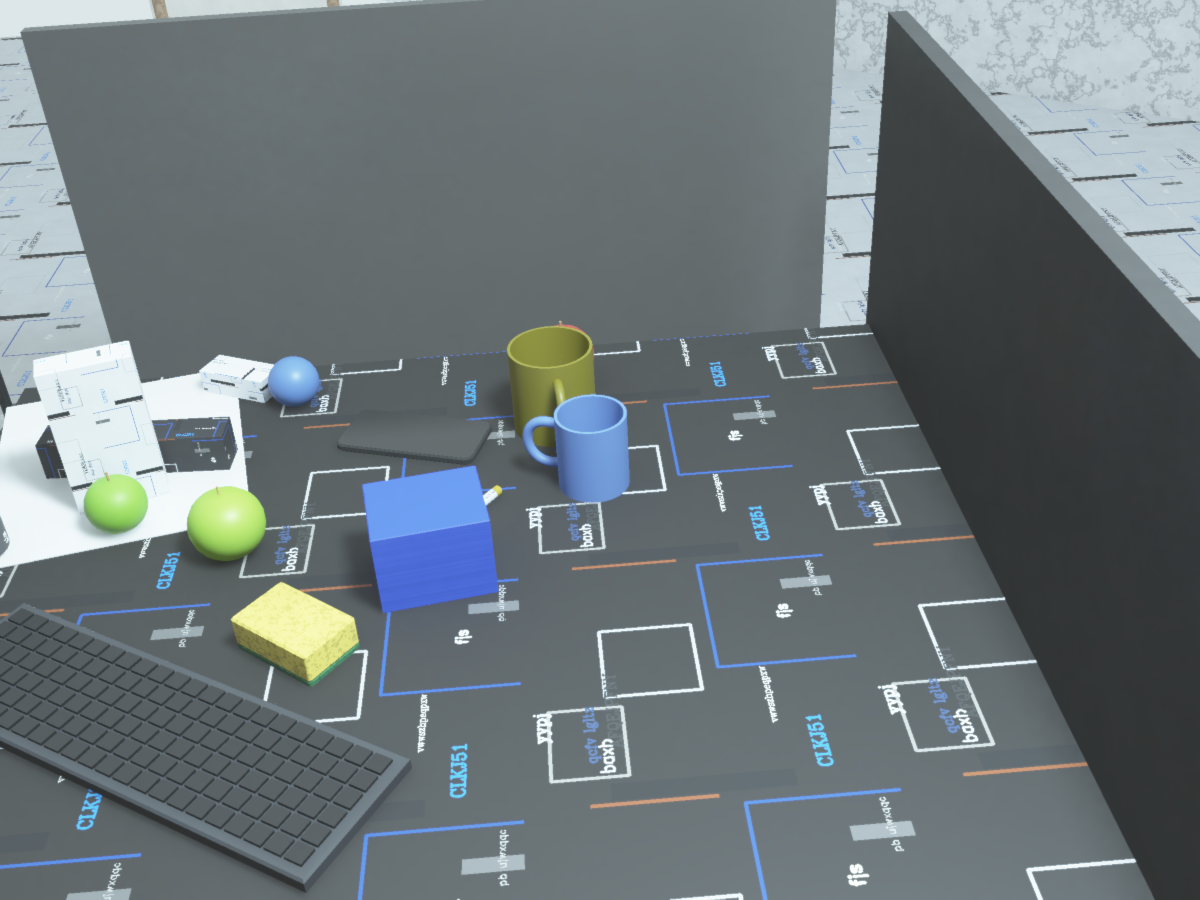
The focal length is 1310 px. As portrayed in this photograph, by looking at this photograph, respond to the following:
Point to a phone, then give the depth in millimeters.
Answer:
(415, 436), 1408 millimeters

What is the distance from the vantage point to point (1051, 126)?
4082 millimetres

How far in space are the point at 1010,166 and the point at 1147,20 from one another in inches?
133.94

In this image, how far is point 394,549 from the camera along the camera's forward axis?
1146 millimetres

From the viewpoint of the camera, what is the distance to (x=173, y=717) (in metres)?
1.064

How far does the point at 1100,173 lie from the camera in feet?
12.340

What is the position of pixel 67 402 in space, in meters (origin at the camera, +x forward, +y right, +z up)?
(1.264, -0.515, 0.046)

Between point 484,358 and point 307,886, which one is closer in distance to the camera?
point 307,886

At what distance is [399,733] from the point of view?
105.8 cm

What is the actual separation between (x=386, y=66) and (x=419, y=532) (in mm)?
814

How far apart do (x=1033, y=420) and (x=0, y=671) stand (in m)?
0.889

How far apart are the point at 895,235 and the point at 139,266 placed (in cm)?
105.5

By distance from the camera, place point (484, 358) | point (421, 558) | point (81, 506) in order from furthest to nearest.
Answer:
point (484, 358) → point (81, 506) → point (421, 558)

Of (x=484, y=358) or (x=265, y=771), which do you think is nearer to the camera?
(x=265, y=771)

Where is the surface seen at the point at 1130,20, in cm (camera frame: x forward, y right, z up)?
(402.2, 163.1, 132.0)

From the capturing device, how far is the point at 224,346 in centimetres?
192.0

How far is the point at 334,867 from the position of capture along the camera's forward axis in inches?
37.44

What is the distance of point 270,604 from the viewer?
45.09 inches
